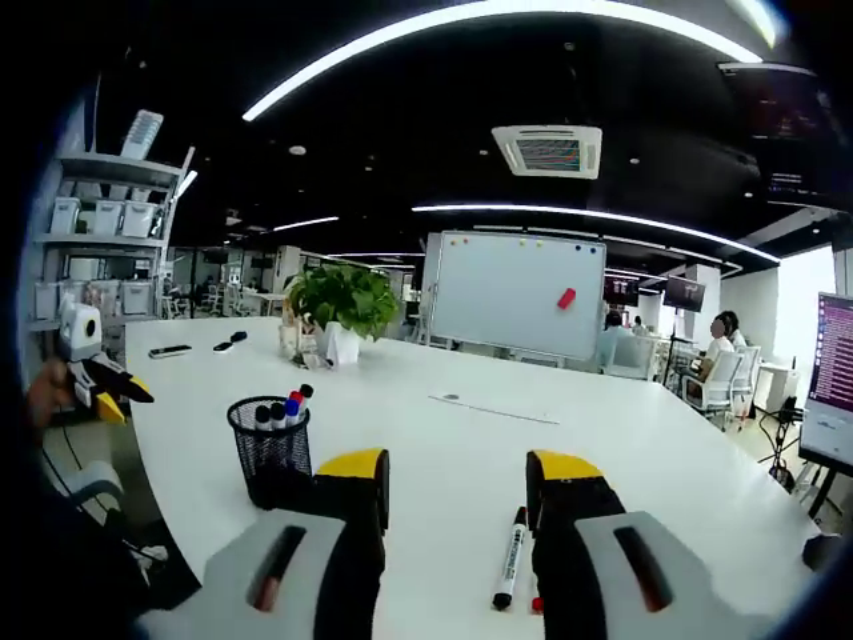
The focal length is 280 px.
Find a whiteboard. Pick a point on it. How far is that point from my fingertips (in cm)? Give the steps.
Where the fingertips would meet: pixel (470, 440), depth ≈ 12.8 cm
Whiteboard: pixel (501, 280), depth ≈ 142.4 cm
Forward = object depth − fingertip depth = 142.4 − 12.8 = 129.6 cm
Right of the fingertips ≈ 27.1 cm
Down from the fingertips ≈ -28.8 cm
Distance = √(forward² + right² + down²) = √(129.6² + 27.1² + (-28.8)²) = 135.5 cm
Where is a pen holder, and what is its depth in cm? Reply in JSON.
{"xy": [273, 456], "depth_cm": 19.7}
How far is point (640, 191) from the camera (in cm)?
265.9
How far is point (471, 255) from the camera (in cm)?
148.5
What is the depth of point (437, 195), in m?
3.971
